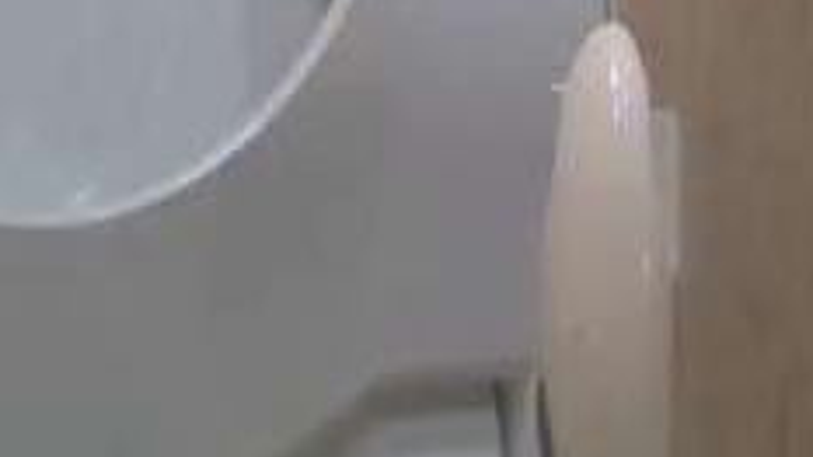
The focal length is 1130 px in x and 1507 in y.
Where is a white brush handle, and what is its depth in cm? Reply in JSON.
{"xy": [608, 270], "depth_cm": 16.9}
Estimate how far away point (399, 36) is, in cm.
33.0
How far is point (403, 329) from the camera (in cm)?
33.0
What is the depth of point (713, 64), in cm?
74.6
